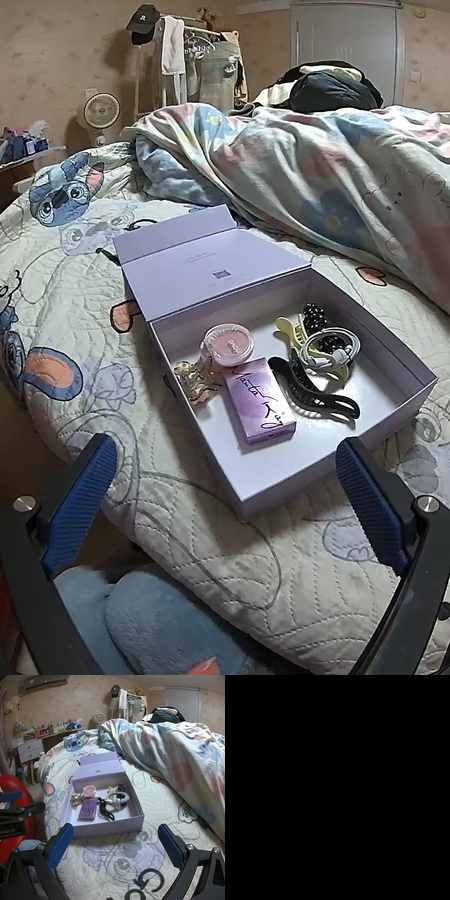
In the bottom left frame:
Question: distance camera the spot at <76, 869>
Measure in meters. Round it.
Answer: 0.19 m.

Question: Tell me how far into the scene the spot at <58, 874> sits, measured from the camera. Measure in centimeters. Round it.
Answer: 18 cm.

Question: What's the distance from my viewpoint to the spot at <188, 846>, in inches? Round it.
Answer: 2 in.

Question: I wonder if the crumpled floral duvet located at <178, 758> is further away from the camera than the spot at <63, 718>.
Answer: Nope.

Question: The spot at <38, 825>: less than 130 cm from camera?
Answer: Yep.

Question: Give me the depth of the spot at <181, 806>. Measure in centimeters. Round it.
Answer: 34 cm.

